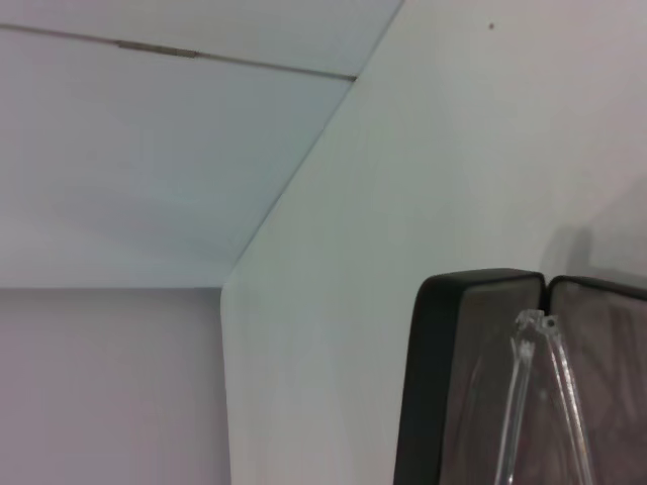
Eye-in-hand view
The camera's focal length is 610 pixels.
So how far away from us is point (77,30) in this picture? Answer in centimetres. Roughly is fine.
35cm
Which one's nearer, point (342,113) or point (510,53)?
point (510,53)
Estimate the true distance between point (232,87) and point (130,55). Answer in centimetres. Roughly is fine.
7cm
Give the 3D distance separating point (35,82) and point (342,113). Answer in centimetres. Roughly is fine.
20cm
Measure point (510,53) to point (77,30), straight line. Answer in centimetres. Roughly is fine.
24cm
From this vantage point, how far off is point (130,55)? Answer in centimetres. Roughly is fine.
37cm
